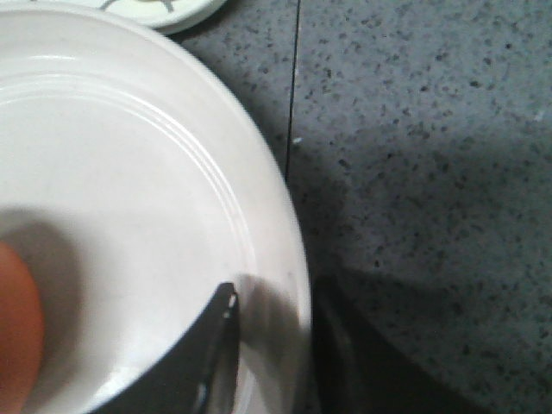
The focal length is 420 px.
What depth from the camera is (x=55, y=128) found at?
0.13 meters

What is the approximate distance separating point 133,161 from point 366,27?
8.2cm

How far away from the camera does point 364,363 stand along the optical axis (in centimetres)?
7.5

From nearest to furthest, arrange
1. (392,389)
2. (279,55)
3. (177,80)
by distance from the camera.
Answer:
(392,389) → (177,80) → (279,55)

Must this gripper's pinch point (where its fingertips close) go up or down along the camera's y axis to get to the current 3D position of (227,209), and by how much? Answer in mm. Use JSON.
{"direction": "up", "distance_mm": 29}

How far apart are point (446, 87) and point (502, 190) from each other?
0.03 meters

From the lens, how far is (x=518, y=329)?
10.4cm

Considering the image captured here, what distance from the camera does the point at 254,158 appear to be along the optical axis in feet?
0.35

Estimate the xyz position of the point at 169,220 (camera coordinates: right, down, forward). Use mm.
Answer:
(-31, 6, 121)

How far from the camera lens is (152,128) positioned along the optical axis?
0.12 metres

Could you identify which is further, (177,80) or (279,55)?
(279,55)

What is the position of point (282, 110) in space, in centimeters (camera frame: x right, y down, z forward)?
(0.1, -2.7, 12.9)

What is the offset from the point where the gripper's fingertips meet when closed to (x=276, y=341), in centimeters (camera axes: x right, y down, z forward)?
(-0.1, 0.3, -1.5)

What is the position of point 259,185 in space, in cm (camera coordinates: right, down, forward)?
(-0.5, -0.3, 10.8)

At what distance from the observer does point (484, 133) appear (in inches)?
4.63

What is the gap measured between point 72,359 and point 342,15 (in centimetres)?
12.9

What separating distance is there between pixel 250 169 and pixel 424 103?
0.06 metres

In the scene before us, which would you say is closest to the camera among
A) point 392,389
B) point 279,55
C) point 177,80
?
point 392,389

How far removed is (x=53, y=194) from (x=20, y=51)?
0.04m

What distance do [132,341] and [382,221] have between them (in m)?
0.07

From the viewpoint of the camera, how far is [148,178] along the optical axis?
12.1 centimetres

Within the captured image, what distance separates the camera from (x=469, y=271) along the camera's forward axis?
0.358 feet

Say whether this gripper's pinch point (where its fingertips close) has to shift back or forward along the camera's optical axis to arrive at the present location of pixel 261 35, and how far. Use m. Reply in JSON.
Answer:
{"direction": "forward", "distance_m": 0.020}

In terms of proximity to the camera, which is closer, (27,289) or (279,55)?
(27,289)

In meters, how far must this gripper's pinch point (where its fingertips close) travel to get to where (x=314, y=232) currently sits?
0.02

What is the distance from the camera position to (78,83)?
127 millimetres

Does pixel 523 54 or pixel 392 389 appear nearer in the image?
pixel 392 389
